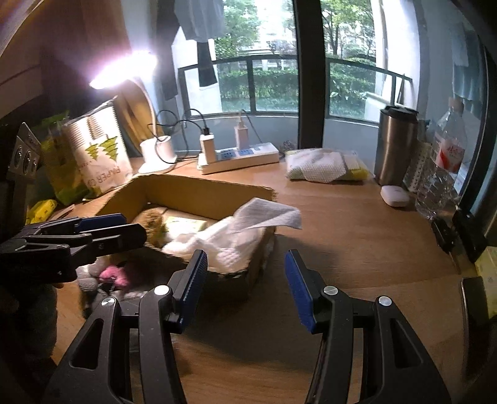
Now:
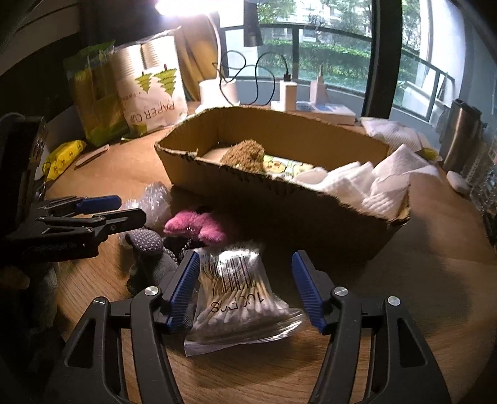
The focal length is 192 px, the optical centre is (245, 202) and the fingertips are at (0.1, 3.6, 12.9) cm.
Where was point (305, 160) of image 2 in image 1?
[206, 214]
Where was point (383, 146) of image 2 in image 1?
[266, 193]
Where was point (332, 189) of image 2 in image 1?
[190, 249]
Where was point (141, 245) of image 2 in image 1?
[85, 287]
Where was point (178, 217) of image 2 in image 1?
[107, 269]
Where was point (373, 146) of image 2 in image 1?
[258, 194]
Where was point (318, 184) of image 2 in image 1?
[185, 244]
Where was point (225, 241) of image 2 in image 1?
[129, 286]
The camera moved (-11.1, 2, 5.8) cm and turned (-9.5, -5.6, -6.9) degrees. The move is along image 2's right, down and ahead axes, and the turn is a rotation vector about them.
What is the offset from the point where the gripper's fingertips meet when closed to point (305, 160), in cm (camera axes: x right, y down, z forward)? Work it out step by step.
In image 1: (206, 214)
Lens distortion: small
Without the rotation = (206, 214) rotated by (9.5, 5.6, 6.9) degrees = (226, 179)
Shift in x = 226 - 305 = -79 px
Pixels from centre = 226 - 245 = -19 px
Depth = (focal length · move right - pixels from centre · move ahead) / shift = (192 · (-11.1) - (-19) · 5.8) / (-79) = (-2131.2 - (-110.2)) / (-79) = -2021 / (-79) = 25.6 cm
Right of the camera ≈ 8.5 cm
Down from the camera ≈ -6.0 cm
From the fingertips = (right, down, depth) - fingertips = (8.5, -6.0, 25.6) - (0.1, 3.6, 12.9) = (8.4, -9.6, 12.7) cm
Between the fingers? no
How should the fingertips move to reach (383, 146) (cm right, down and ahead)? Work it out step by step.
In image 1: (266, 193)
Lens distortion: too large to triangulate
Depth ≈ 18.1 cm
Right of the camera ≈ 16.8 cm
Down from the camera ≈ -6.8 cm
From the fingertips = (right, down, depth) - fingertips = (16.8, -6.8, 18.1) - (0.1, 3.6, 12.9) = (16.7, -10.4, 5.2) cm
Between the fingers? no
